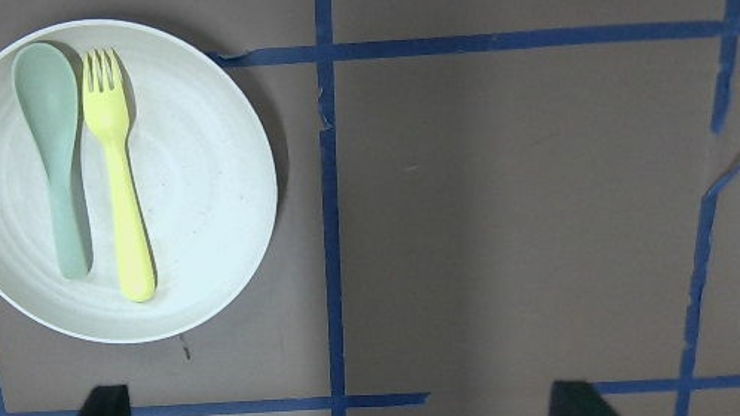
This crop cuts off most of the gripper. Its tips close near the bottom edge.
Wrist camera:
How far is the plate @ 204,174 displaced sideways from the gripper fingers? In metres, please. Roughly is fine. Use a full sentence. Relative to the jaws, the side-to-side position of the plate @ 204,174 is 0.07 metres to the left.
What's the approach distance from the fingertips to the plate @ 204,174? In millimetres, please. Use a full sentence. Along where the gripper points, the separation between its tips and the plate @ 204,174 is 282 millimetres.
